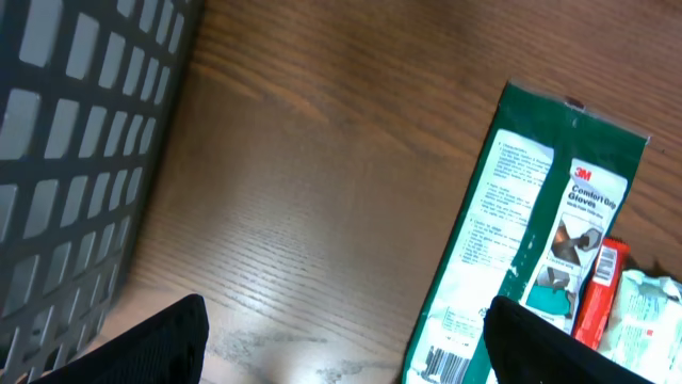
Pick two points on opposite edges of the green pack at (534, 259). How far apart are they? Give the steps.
Physical span ≈ 12.1 cm
Edges: (453, 229), (584, 278)
Span in the image = √((584 - 453)² + (278 - 229)²) = 140 px
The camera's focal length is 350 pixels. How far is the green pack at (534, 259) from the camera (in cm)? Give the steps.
Distance = focal length · physical span / span in the image = 350 · 12.1 / 140 = 30.2 cm
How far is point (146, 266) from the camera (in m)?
0.297
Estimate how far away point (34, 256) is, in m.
0.157
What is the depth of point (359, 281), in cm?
30.5
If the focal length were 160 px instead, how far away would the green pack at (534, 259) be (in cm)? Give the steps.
Distance = focal length · physical span / span in the image = 160 · 12.1 / 140 = 13.8 cm
